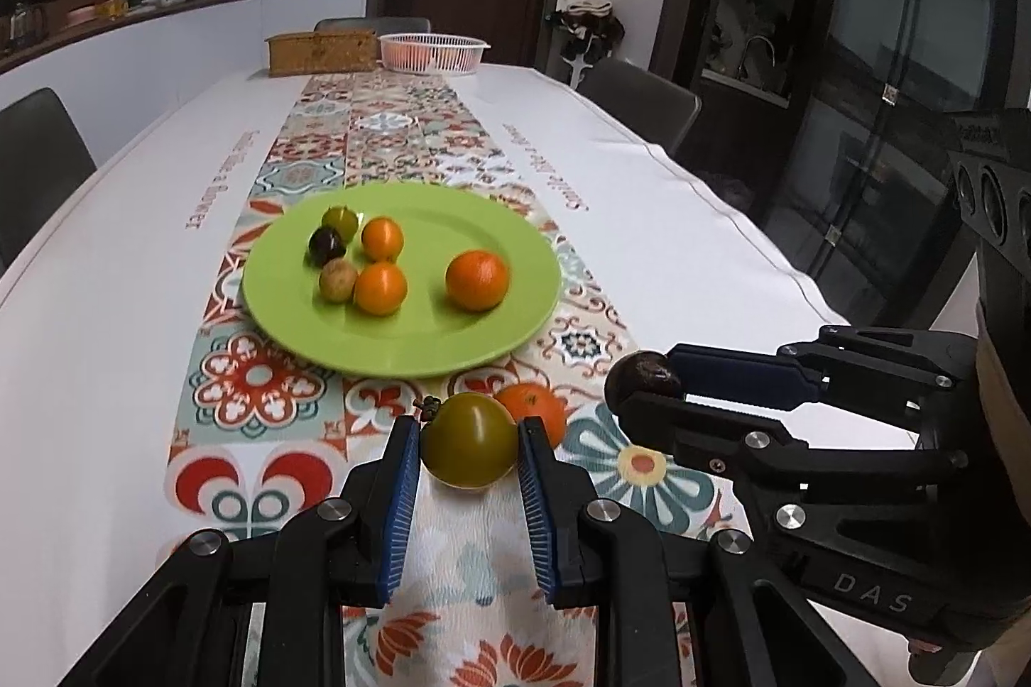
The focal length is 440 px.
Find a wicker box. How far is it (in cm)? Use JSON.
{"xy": [329, 51], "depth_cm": 82.8}
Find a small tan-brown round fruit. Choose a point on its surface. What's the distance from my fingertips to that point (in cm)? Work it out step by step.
Where the fingertips would meet: pixel (467, 431), depth: about 13.1 cm
Small tan-brown round fruit: pixel (336, 279), depth: about 26.1 cm
Ahead = object depth - fingertip depth = 26.1 - 13.1 = 13.0 cm
Right of the fingertips: about -8.1 cm
Down from the fingertips: about -5.8 cm
Straight-line distance = sqrt(ahead^2 + right^2 + down^2) = sqrt(13.0^2 + (-8.1)^2 + (-5.8)^2) = 16.4 cm
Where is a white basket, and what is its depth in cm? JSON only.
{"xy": [423, 55], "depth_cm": 82.7}
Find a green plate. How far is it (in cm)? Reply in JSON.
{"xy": [431, 336], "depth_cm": 25.9}
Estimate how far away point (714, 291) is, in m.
0.348
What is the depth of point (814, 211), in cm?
106.9
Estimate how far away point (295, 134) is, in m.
0.529
